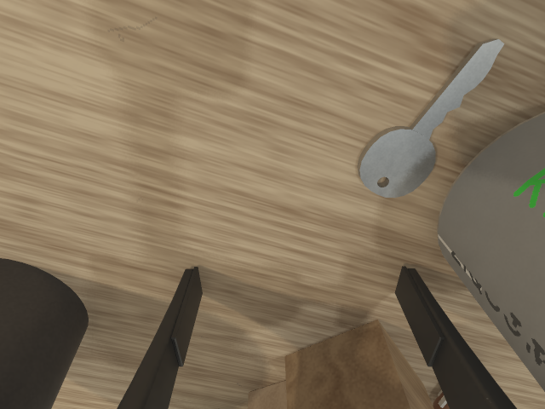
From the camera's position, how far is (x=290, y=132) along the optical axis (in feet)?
0.321

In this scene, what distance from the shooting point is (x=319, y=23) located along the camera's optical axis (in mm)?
83

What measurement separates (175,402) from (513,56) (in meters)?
0.225

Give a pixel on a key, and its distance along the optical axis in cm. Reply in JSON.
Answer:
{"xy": [412, 144], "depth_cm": 9.7}

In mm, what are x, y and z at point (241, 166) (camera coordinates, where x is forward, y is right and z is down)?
(104, -11, -13)

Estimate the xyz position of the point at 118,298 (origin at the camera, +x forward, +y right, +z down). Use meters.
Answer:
(0.136, -0.069, 0.042)

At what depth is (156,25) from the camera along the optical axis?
0.271ft

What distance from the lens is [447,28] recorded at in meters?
0.083

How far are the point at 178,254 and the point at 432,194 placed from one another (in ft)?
0.327

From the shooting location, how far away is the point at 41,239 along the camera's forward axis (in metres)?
0.119

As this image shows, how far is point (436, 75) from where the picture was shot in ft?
0.293

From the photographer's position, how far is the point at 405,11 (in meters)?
0.081

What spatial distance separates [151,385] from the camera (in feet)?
0.268
